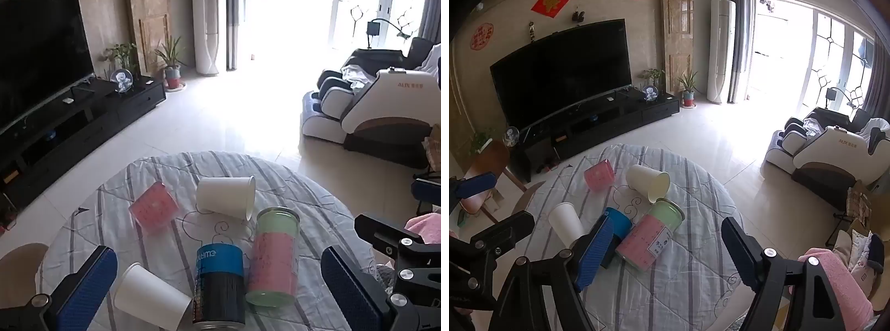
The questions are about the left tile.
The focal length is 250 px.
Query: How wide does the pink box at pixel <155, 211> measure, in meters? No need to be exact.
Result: 0.07 m
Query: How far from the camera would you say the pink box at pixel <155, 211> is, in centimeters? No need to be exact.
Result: 36 cm
